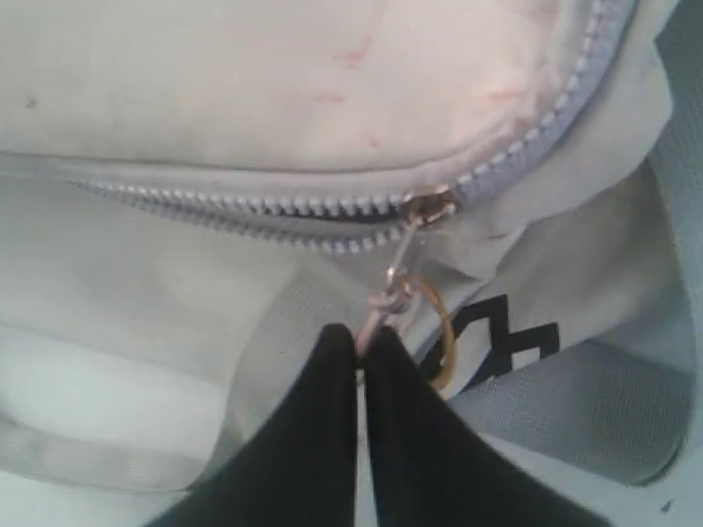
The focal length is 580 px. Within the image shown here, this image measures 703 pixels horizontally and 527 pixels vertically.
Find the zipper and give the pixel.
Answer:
(240, 202)

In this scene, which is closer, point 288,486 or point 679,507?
point 288,486

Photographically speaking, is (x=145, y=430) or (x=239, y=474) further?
(x=145, y=430)

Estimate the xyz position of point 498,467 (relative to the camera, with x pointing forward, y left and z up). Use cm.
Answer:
(7.1, -1.7, -2.4)

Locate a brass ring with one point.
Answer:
(446, 325)

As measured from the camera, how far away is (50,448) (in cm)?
25.0

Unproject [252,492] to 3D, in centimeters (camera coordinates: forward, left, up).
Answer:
(6.7, 1.1, -2.5)

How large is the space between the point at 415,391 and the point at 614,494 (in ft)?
0.472

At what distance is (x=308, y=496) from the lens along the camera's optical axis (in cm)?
6.6

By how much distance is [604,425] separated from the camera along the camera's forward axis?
0.192 meters

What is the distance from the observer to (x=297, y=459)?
0.075 metres

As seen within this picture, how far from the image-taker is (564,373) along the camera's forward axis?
0.194 m

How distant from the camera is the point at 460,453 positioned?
2.93 inches

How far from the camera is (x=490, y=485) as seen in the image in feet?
0.219

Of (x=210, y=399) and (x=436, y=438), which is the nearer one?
(x=436, y=438)

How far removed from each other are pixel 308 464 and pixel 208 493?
12 millimetres

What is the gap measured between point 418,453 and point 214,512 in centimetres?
2.6

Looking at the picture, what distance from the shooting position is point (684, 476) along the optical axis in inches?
7.62

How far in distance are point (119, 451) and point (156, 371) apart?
1.49 inches
